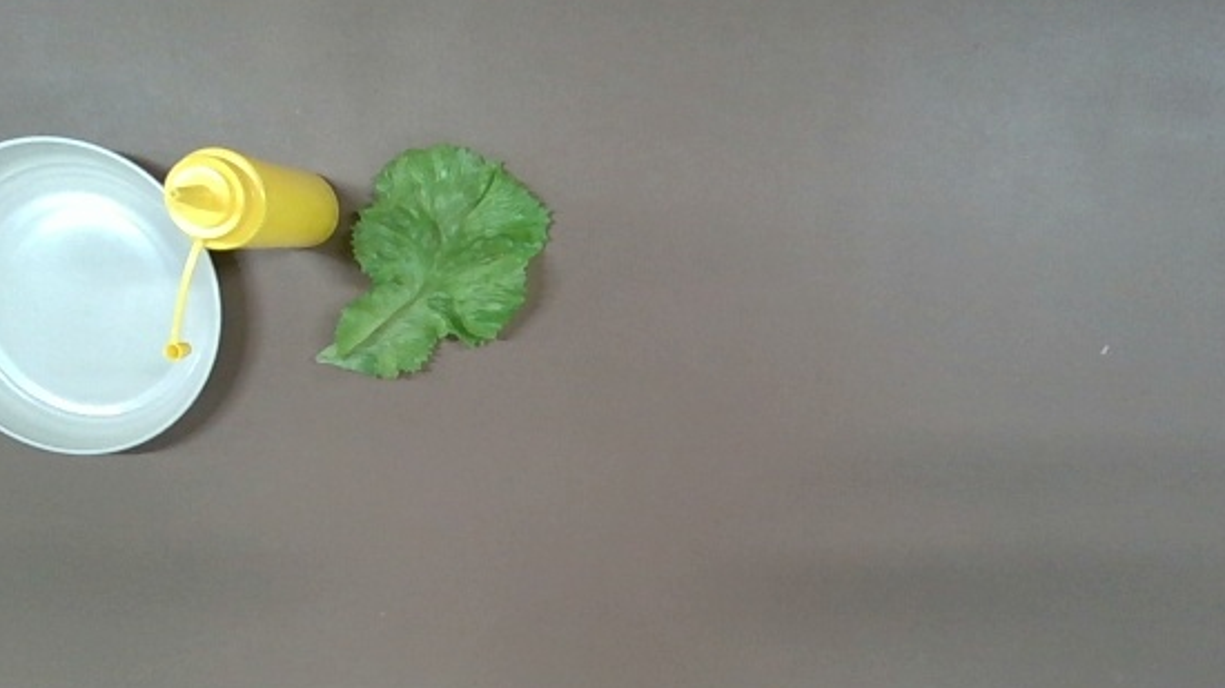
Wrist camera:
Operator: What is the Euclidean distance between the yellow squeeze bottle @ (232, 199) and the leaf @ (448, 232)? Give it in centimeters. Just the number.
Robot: 15.7
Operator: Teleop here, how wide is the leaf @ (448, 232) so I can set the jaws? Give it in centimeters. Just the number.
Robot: 11.0
